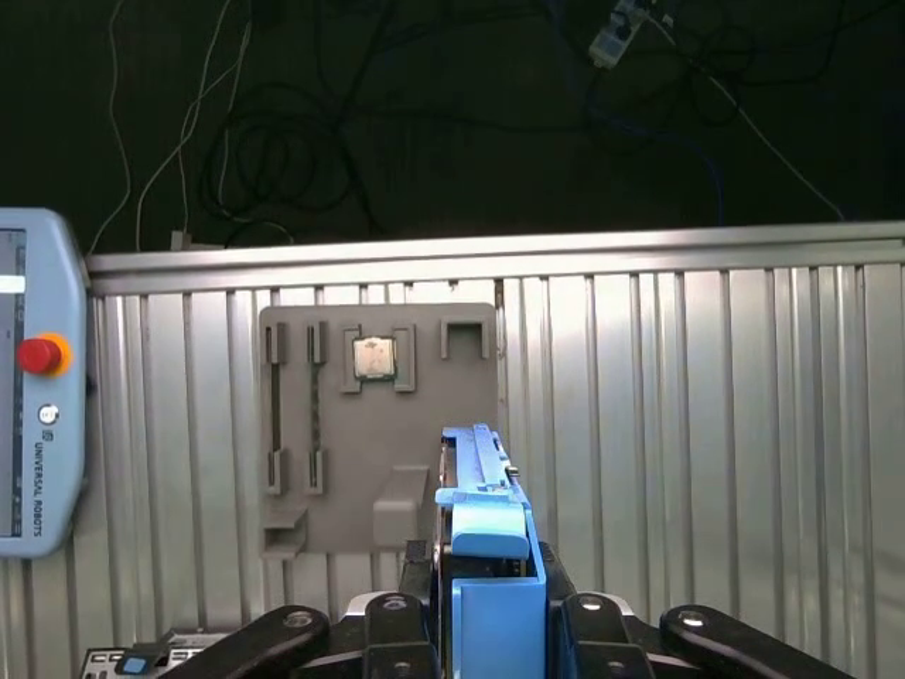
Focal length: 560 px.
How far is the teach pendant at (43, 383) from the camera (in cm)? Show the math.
Physical size ≈ 28.9 cm
Opposite edges: (43, 210), (43, 555)
Size in pixels = 555 - 210 = 345 px
Depth = focal length × physical size / size in pixels = 560 × 28.9 / 345 = 46.9 cm
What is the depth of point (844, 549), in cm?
48.8
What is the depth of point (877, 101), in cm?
129.7
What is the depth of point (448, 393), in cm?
48.4
